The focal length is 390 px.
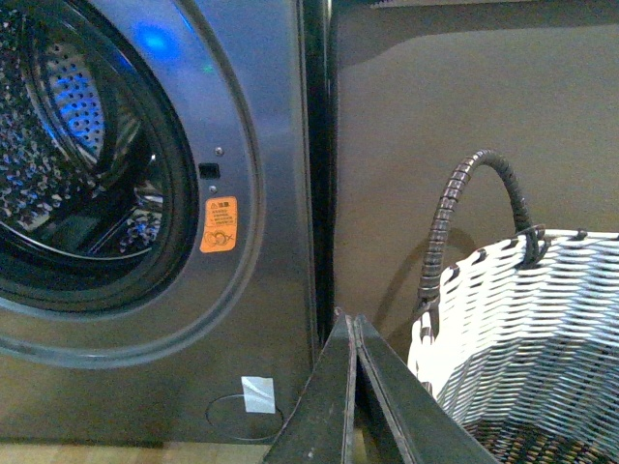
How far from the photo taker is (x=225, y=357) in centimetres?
44.8

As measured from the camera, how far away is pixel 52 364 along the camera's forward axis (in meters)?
0.480

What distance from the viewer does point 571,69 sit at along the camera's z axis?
0.956ft

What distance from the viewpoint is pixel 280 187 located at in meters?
0.338

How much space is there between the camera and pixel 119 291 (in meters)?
0.431

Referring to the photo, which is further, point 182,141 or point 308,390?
point 182,141

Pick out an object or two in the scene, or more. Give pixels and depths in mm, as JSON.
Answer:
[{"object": "dark wrapped handle", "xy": [448, 205], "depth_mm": 224}, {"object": "white woven basket", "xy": [542, 328], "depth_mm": 351}]

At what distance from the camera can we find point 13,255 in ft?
1.579

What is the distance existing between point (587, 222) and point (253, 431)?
1.527ft

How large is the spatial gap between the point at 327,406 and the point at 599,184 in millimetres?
376

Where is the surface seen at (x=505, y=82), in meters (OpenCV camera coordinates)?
(0.153, -0.121, 0.300)

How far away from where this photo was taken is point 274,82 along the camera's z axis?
11.60 inches

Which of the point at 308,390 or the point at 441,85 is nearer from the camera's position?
the point at 308,390

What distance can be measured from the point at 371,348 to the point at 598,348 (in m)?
0.384

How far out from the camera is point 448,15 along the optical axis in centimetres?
28.2

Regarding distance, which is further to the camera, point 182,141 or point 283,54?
point 182,141

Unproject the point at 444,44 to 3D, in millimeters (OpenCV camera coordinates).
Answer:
(102, -146, 291)

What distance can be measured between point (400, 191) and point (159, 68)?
228mm
